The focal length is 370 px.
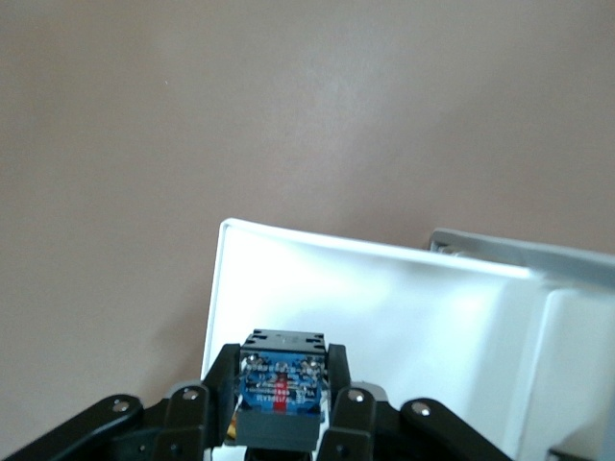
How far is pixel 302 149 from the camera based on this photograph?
15.80 inches

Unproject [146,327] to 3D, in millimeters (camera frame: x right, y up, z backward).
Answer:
(-189, -110, -428)

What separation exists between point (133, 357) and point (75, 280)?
0.367ft

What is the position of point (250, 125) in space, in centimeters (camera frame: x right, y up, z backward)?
(-6.5, 11.6, -40.3)

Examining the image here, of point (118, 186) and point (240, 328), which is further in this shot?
point (118, 186)

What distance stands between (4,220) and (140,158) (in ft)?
0.593

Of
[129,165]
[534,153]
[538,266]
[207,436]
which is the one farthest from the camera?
[129,165]

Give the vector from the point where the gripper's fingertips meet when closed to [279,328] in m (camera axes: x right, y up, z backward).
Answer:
(-0.017, -0.028, -0.171)

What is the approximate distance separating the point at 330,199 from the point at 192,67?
0.207 metres

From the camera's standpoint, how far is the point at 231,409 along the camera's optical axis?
13.9cm

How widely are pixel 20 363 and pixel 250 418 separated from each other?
1.486 feet

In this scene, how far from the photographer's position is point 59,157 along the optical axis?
41.8cm

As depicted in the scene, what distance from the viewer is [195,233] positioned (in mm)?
415

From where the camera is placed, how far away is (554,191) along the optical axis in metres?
0.389

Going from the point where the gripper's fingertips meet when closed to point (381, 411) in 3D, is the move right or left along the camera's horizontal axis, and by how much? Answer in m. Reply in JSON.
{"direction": "right", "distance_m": 0.033}

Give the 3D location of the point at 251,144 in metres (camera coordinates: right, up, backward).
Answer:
(-0.064, 0.095, -0.404)

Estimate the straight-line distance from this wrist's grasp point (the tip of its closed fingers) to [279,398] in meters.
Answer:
0.023

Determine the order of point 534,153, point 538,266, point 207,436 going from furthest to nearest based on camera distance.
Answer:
1. point 534,153
2. point 538,266
3. point 207,436

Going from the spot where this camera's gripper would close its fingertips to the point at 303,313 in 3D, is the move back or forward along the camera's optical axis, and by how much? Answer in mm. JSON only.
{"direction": "forward", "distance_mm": 170}

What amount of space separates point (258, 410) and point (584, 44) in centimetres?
46.0

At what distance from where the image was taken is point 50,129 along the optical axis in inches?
16.37

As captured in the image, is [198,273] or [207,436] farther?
[198,273]

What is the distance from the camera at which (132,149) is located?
41.2 cm

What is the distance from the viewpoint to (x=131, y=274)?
42.4 cm

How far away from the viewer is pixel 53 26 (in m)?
0.406

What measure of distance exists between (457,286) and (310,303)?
0.135 m
